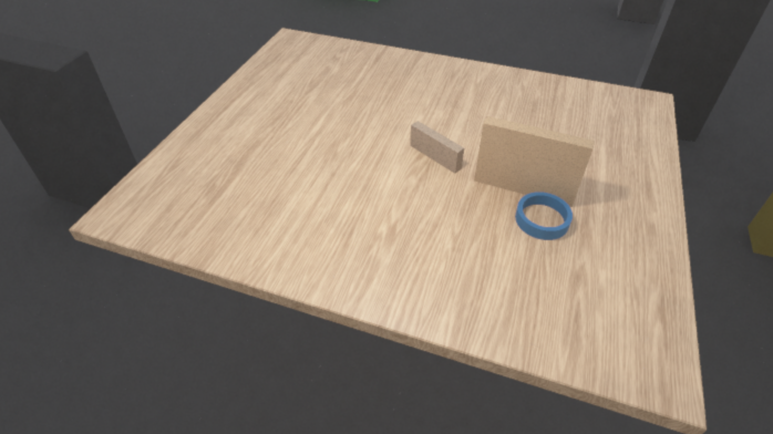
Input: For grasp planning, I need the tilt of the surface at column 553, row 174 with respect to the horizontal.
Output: 90°
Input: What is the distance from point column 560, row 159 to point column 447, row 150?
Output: 20.7 cm
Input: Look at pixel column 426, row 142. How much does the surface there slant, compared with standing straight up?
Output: 1°
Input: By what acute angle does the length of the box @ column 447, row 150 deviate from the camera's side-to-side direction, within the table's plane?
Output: 46°
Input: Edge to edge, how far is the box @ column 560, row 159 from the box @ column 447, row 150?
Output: 3.1 cm
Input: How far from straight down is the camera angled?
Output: 43°
